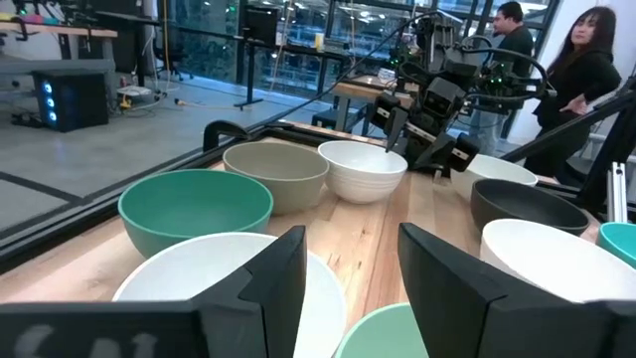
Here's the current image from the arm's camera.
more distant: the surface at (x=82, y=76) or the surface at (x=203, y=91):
surface at (x=203, y=91)
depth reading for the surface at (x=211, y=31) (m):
4.04
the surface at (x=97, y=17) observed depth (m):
3.10
